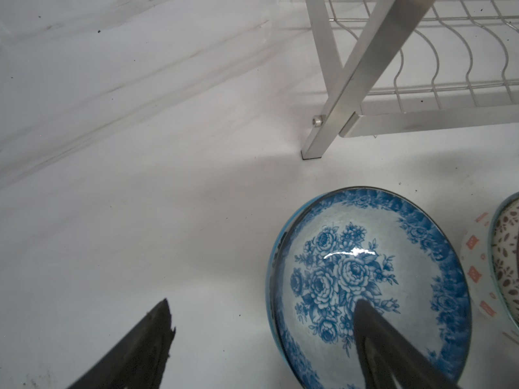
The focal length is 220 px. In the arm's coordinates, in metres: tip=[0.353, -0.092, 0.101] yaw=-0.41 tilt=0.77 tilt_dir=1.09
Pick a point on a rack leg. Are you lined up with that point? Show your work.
Rack leg: pixel (335, 111)
Spot straight below the gripper: (252, 289)
Error right in the picture: about 0.053 m
Error up in the picture: about 0.112 m
Picture right, in the arm's axes = (cos(yaw), sin(yaw)) = (cos(-0.41), sin(-0.41)) = (0.917, -0.399)
Picture up, in the arm's axes = (-sin(yaw), cos(yaw)) = (0.399, 0.917)
Move = error right * picture right + error up * picture up = 0.053 * (0.917, -0.399) + 0.112 * (0.399, 0.917) = (0.093, 0.082) m
Goal = tip + move = (0.353, -0.092) + (0.093, 0.082) = (0.446, -0.010) m
Length of the move = sqrt(0.093^2 + 0.082^2) = 0.124 m
Lined up (within 0.02 m)? 0.124 >= 0.02, so no
